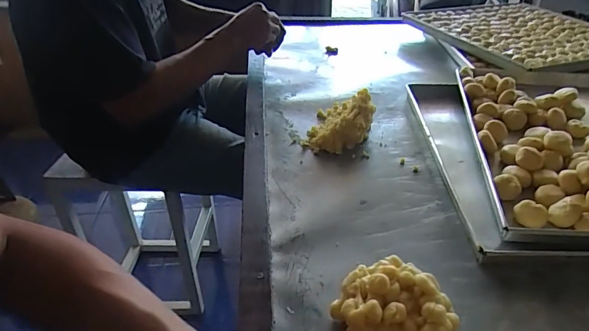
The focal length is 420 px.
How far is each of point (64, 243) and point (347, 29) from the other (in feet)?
3.583

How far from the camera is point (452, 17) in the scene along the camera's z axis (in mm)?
1160

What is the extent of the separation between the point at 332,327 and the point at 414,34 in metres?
0.950

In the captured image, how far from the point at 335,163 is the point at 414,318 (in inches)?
13.09

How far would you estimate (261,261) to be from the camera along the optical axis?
49.3cm

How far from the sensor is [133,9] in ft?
2.615

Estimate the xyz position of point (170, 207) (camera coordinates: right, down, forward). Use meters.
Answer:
(-0.317, 0.111, 1.104)

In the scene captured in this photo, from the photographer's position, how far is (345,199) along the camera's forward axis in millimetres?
600

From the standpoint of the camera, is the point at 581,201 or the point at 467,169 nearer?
the point at 581,201

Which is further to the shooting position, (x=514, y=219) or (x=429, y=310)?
(x=514, y=219)

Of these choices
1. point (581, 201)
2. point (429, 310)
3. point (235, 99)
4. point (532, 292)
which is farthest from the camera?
point (235, 99)

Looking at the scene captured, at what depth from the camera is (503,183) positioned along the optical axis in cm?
56.7

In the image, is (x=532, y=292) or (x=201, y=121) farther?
(x=201, y=121)

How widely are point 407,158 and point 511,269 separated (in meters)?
0.259

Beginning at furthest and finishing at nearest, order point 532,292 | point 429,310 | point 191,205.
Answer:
point 191,205
point 532,292
point 429,310

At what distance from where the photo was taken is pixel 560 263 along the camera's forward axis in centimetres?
47.7

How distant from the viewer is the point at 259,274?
1.570ft

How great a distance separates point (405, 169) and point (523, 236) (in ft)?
0.694

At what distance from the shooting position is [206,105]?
1069mm

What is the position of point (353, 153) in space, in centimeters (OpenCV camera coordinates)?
(10.2, -2.0, 70.5)

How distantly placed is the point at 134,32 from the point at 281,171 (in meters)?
0.372

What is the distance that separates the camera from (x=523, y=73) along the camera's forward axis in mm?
825

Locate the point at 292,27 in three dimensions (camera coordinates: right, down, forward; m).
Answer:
(-0.004, -0.424, 1.301)
